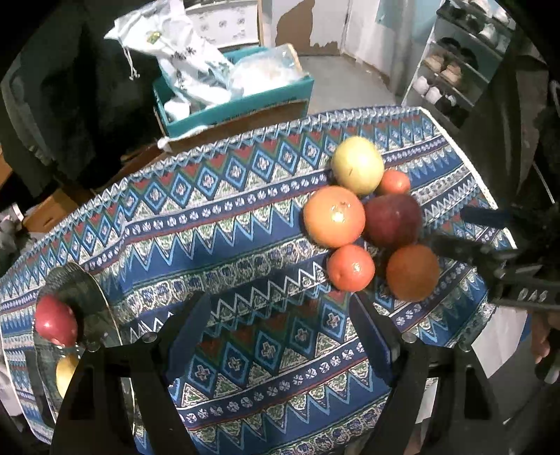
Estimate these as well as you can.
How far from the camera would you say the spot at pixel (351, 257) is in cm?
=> About 19.7 centimeters.
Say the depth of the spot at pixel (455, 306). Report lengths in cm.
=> About 19.7 centimeters.
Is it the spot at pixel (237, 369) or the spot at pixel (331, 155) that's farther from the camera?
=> The spot at pixel (331, 155).
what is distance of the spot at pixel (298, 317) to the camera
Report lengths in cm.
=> About 20.7 centimeters.
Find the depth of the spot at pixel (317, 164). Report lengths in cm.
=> About 28.1 centimeters.
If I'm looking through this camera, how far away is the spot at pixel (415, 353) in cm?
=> About 6.1 centimeters.
